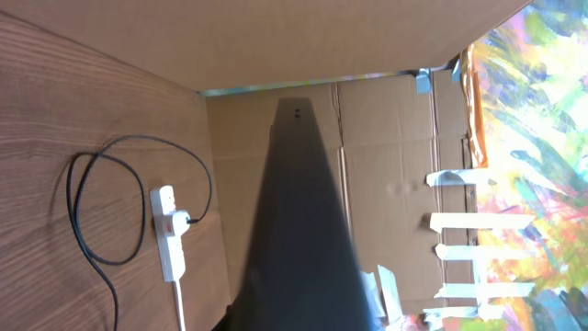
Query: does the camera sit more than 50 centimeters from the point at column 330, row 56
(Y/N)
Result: Y
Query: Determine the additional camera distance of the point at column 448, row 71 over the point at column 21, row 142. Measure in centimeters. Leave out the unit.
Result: 57.2
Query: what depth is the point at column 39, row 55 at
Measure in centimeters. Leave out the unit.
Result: 39.5
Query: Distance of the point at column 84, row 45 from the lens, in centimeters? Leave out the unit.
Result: 47.5
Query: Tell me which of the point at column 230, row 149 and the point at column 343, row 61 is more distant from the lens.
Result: point at column 230, row 149
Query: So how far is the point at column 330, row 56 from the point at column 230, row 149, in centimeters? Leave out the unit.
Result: 46.8
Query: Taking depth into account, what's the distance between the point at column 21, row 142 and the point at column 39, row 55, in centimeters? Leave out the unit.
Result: 12.5
